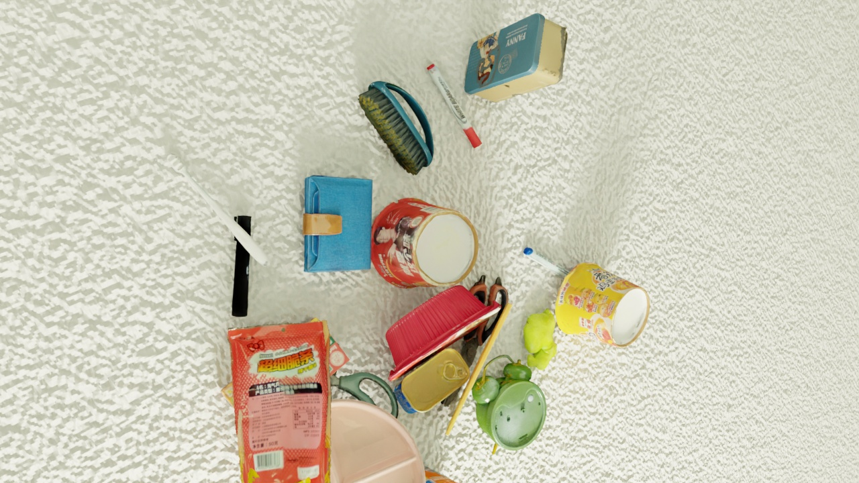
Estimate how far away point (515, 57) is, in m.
0.870
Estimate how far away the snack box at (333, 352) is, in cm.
82.5
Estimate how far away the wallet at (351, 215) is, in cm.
85.4
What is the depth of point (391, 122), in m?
0.856
